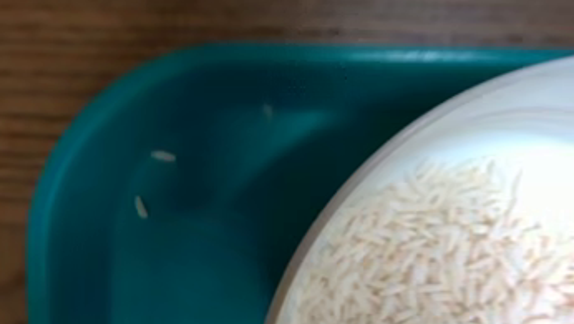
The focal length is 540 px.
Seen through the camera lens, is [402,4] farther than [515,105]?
Yes

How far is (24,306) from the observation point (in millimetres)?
137

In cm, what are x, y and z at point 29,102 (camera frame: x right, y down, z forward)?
(-6.6, -1.5, 13.4)

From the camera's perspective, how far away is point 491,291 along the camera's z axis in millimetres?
125

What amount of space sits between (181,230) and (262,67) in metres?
0.044

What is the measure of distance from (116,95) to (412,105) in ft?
0.227

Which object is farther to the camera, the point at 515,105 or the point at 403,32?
the point at 403,32

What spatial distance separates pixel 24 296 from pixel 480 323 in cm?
11.5

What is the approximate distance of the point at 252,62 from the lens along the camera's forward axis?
121mm

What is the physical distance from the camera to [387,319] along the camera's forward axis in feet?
0.403

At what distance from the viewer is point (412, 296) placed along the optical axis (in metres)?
0.124

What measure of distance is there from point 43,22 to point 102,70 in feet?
0.061

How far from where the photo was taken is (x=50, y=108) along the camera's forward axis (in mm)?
134

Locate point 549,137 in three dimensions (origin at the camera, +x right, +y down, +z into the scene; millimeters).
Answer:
(57, -5, 121)

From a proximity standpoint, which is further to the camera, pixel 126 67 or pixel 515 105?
pixel 126 67

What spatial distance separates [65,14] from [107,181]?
1.73 inches

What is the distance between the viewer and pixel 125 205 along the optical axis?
0.426 feet

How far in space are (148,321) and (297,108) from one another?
6.5cm

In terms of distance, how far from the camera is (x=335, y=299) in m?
0.122

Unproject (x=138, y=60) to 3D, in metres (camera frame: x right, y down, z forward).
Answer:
(-0.037, -0.025, 0.134)

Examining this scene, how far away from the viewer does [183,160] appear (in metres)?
0.130
